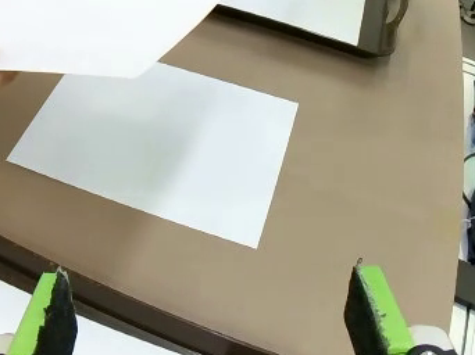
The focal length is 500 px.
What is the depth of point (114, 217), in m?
0.515
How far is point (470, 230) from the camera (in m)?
0.673
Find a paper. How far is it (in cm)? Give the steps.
Pixel: (182, 146)
Edges: (45, 103), (276, 176)
Size in the image = sqrt((276 - 45)^2 + (176 - 103)^2) = 242 px
Real size: about 29.2 cm
Depth = focal length * real size / size in the image = 500 * 29.2 / 242 = 60.3 cm
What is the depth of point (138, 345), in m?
0.429
